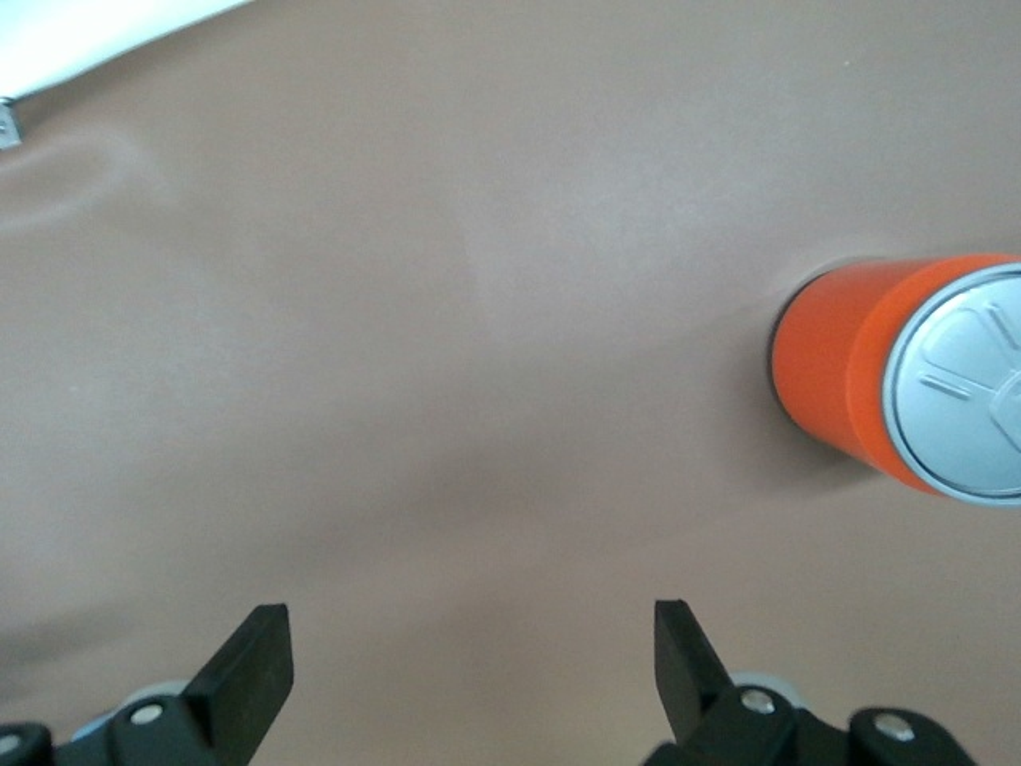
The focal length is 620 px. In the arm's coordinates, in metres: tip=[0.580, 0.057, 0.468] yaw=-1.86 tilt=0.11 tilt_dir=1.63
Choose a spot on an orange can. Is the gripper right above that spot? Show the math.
Orange can: at (895, 363)
Spot straight below the gripper: (545, 372)
Gap right in the picture: about 0.246 m
Gap up in the picture: about 0.032 m
Picture right, in the arm's axes = (cos(yaw), sin(yaw)) = (cos(-1.86), sin(-1.86)) = (-0.285, -0.958)
Picture up, in the arm's axes = (-sin(yaw), cos(yaw)) = (0.958, -0.285)
Move = gap right * picture right + gap up * picture up = 0.246 * (-0.285, -0.958) + 0.032 * (0.958, -0.285) = (-0.039, -0.245) m
New position = tip + move = (0.580, 0.057) + (-0.039, -0.245) = (0.541, -0.188) m
Length of the move = sqrt((-0.039)^2 + (-0.245)^2) = 0.248 m
Lined up (within 0.02 m)? 0.248 >= 0.02, so no
